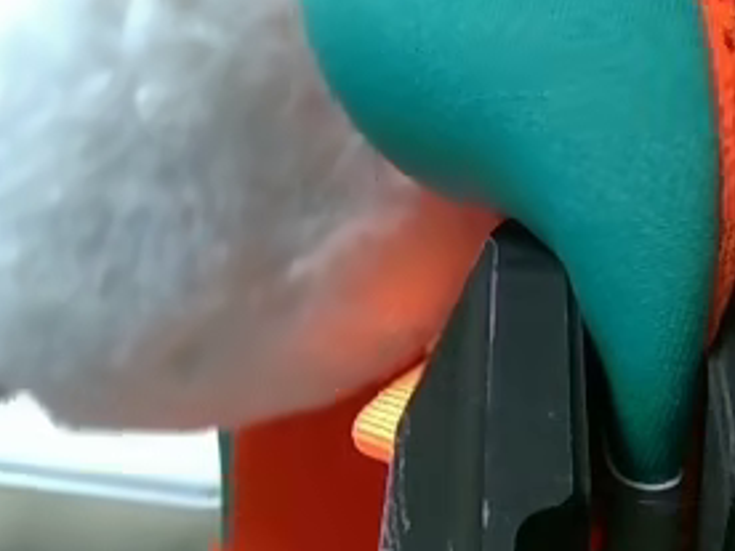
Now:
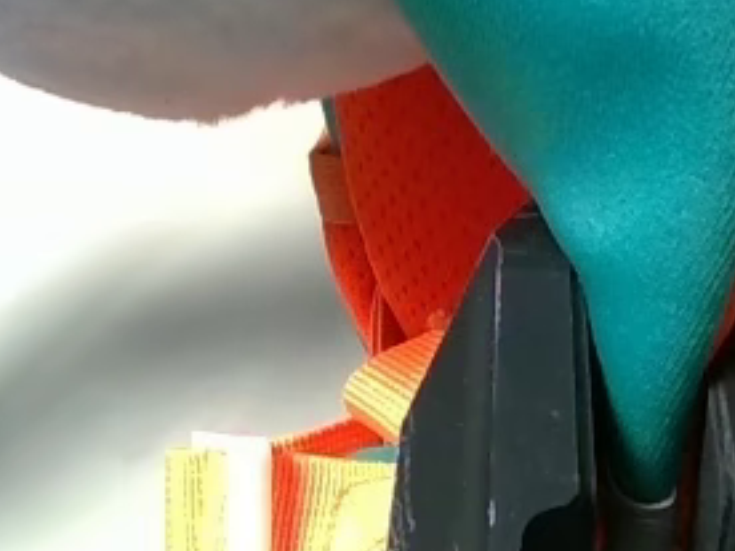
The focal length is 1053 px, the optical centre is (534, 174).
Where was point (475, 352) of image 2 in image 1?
on the gripper
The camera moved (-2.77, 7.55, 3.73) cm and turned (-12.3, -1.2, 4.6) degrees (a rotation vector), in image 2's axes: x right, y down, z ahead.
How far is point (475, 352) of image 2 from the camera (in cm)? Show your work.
In image 1: it moves with the camera, so can't triangulate
Depth by eye ≈ 9.4 cm
